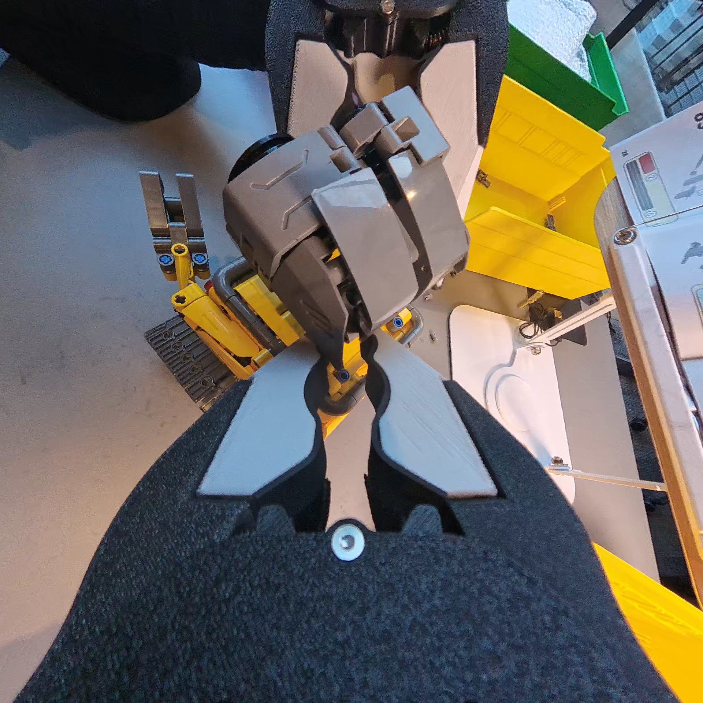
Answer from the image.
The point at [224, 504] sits 0.061 metres from the camera.
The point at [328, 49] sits 0.127 metres from the camera.
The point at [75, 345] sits 0.205 metres from the camera.
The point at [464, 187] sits 0.135 metres from the camera.
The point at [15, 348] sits 0.192 metres from the camera.
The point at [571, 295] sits 0.435 metres from the camera.
